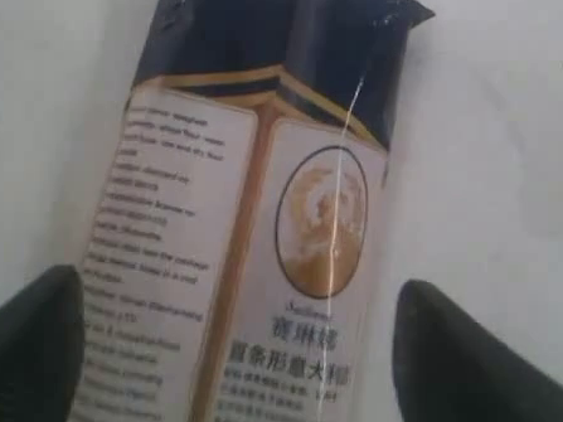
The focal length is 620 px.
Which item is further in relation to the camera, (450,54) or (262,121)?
(450,54)

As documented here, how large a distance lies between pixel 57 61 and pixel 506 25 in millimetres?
168

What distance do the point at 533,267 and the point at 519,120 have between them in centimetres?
5.3

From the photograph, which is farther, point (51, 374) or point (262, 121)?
point (262, 121)

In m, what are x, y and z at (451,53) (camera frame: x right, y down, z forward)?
(0.063, -0.059, 0.233)

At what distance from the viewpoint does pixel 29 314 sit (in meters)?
0.094

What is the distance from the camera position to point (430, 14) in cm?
22.6

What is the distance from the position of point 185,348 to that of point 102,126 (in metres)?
0.083

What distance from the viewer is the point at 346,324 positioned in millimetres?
199

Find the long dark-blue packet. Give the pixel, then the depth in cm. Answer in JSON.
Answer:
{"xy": [246, 221], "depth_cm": 18.9}

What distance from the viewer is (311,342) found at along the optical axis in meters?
0.191

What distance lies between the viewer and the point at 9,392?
0.084m

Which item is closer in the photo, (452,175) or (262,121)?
(262,121)

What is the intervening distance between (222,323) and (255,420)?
1.12 inches

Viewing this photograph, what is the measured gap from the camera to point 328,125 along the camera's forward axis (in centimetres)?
19.4

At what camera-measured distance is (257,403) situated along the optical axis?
0.605ft

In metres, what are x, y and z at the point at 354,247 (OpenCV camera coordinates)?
(0.023, 0.011, 0.199)

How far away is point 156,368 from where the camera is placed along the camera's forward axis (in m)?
0.179
